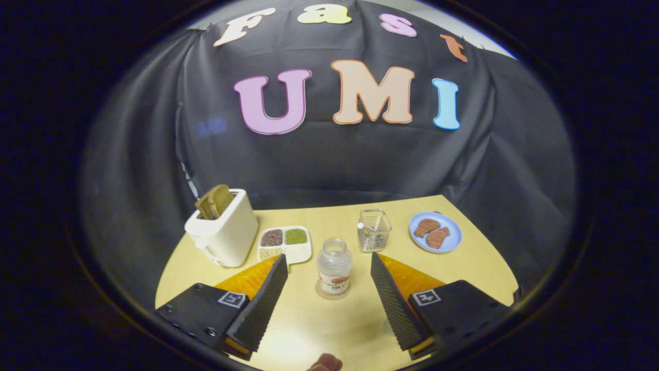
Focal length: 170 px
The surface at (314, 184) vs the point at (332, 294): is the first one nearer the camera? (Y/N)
N.
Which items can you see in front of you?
I can see a white toaster, a divided white tray, a clear jar, a small clear container or basket, a plate with brown pieces, and large colourful letters on a dark cloth.
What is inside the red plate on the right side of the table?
The plate on the right is actually blue, and it holds some brown pieces that look like food.
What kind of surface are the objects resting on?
They are on a light wood-coloured table with a dark cloth hanging behind it.
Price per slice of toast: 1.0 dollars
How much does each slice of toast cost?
1.0 dollars
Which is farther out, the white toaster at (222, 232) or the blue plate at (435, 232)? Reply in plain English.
That would be the blue plate.
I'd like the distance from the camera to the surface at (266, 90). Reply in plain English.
Approximately 483 millimetres.
